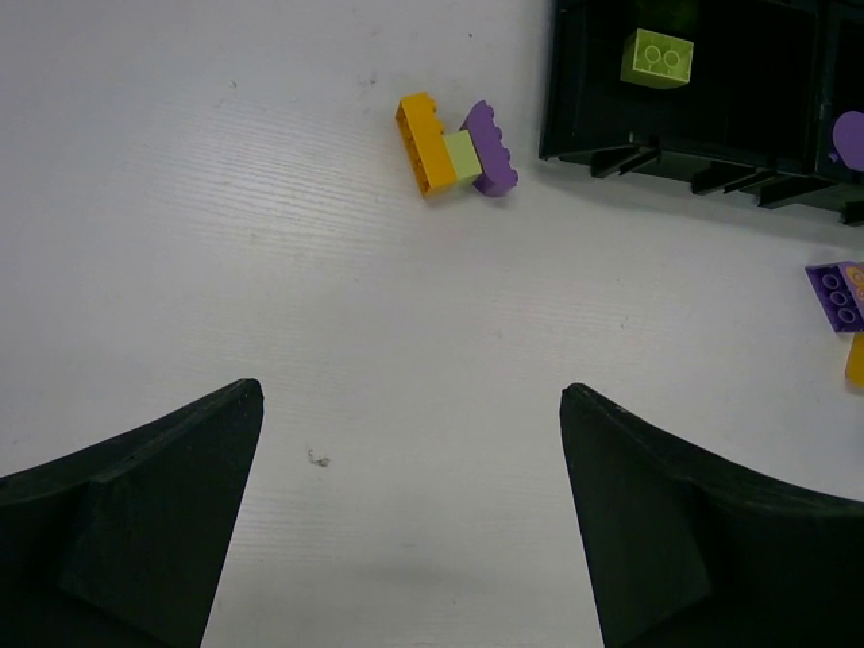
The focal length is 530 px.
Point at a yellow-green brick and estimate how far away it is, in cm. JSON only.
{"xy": [461, 147], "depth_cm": 35.8}
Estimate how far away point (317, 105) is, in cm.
37.1
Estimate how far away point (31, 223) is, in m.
0.34
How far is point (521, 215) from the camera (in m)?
0.40
